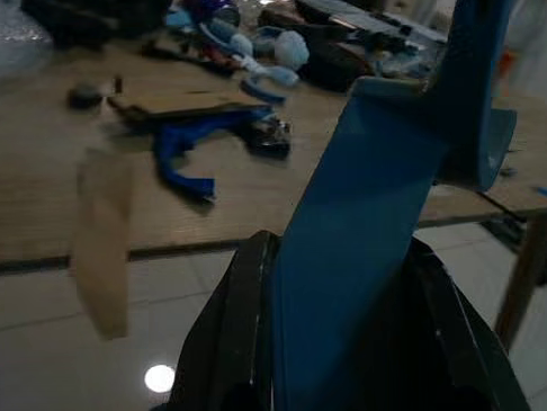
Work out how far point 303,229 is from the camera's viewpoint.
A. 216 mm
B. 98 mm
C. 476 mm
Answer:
B
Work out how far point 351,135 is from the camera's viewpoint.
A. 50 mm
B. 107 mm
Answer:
B
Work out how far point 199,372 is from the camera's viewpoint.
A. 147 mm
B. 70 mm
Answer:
B
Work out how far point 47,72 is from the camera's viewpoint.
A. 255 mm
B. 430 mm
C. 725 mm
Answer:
B
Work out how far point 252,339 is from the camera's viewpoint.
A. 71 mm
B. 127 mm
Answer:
A
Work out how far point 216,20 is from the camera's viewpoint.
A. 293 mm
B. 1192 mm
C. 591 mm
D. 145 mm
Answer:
C
